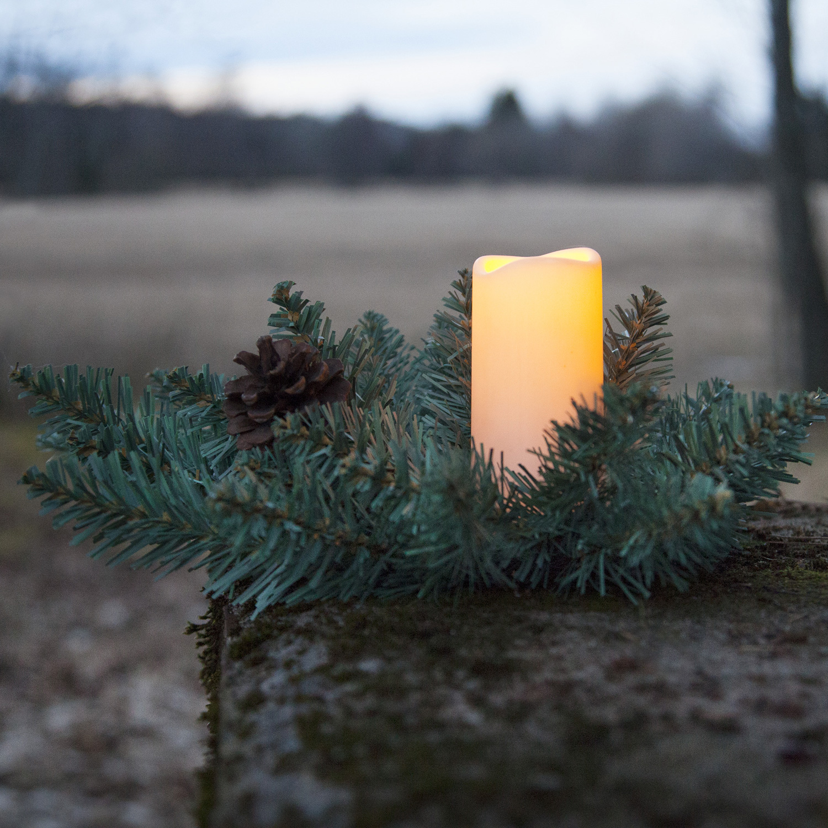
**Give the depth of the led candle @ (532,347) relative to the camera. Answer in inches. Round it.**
25 inches

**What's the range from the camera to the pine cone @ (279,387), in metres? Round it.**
0.63 metres

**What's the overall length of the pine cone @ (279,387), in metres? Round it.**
0.07 metres

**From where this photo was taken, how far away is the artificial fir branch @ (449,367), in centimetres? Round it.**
73 centimetres

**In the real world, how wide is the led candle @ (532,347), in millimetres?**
76 millimetres

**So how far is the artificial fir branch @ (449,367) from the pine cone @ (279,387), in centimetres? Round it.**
14 centimetres

